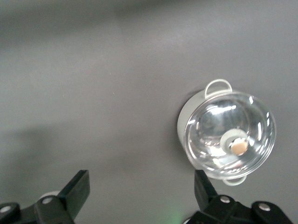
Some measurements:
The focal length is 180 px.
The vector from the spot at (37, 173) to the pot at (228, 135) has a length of 25.7in.
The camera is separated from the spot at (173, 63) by 21.9in.
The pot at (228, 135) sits 17.0in from the camera.
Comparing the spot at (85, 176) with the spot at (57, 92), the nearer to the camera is the spot at (85, 176).
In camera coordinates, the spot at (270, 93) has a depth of 22.6in.
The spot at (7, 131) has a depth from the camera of 24.1in.
